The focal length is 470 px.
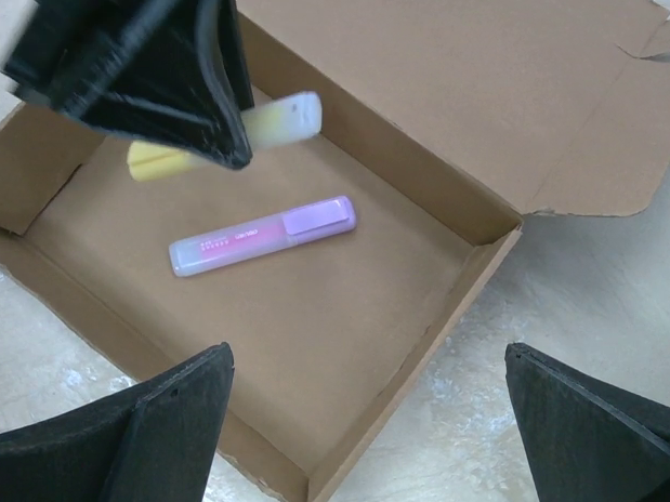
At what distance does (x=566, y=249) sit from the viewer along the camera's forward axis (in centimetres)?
30.9

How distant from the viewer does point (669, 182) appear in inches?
12.49

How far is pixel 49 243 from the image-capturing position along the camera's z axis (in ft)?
1.04

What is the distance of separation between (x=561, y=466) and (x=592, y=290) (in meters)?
0.24

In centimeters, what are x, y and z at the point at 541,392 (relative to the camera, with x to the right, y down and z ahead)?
(5.2, 3.5, 11.3)

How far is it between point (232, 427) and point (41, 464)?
8.40 inches

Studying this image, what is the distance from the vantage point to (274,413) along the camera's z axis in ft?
0.95

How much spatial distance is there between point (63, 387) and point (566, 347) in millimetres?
317

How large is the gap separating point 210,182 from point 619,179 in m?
0.25

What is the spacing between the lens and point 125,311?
0.31 m

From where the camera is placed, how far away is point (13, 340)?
306 millimetres

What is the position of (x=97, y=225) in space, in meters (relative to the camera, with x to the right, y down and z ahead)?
(-0.153, -0.016, 0.319)

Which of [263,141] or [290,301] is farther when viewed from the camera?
[290,301]

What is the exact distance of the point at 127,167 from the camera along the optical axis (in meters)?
0.33

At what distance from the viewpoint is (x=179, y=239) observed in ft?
1.03

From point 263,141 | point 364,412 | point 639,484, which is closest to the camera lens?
point 639,484

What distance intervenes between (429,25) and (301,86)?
0.301ft

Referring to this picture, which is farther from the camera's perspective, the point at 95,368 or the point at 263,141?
the point at 95,368

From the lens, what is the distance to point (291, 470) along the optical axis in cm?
26.9

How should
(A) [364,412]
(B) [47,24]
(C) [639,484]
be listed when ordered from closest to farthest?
1. (C) [639,484]
2. (B) [47,24]
3. (A) [364,412]

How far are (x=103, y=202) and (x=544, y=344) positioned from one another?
0.999ft

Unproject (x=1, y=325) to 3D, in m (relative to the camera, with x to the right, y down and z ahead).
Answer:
(-0.207, 0.046, 0.308)
